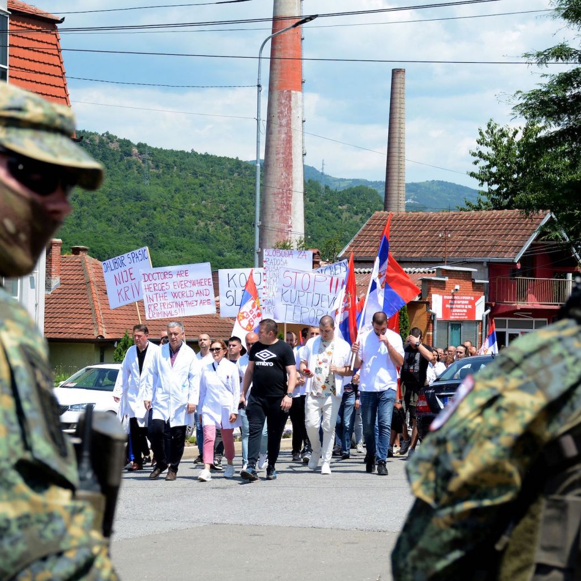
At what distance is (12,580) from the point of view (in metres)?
1.80

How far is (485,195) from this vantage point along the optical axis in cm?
5814

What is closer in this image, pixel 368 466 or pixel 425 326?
pixel 368 466

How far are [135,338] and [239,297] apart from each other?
7.29 metres

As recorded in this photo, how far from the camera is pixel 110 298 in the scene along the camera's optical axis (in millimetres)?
18472

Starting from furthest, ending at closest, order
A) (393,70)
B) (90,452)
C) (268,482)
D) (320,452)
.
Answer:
(393,70) > (320,452) > (268,482) > (90,452)

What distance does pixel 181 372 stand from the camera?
1314cm

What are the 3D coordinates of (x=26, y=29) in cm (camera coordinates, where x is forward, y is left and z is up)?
(2412, 628, 623)

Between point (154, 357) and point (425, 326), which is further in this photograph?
point (425, 326)

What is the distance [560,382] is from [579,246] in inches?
1219

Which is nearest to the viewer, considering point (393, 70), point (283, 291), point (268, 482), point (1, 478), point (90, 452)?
point (1, 478)

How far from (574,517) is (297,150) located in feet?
154

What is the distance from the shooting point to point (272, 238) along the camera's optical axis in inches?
1949

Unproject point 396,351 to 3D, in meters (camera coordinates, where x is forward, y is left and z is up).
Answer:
(13.21, -1.38, -0.80)

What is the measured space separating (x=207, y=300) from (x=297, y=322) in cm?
180

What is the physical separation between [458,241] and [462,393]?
50641 mm

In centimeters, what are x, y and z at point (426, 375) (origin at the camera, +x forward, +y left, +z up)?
(1615, -218, -136)

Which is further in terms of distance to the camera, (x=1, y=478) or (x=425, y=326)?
(x=425, y=326)

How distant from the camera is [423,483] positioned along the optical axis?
2.34 meters

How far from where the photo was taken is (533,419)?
87.9 inches

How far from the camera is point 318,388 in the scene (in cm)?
1352

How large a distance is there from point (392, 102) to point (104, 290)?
23032 millimetres

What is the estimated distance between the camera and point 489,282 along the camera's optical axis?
50.8 meters
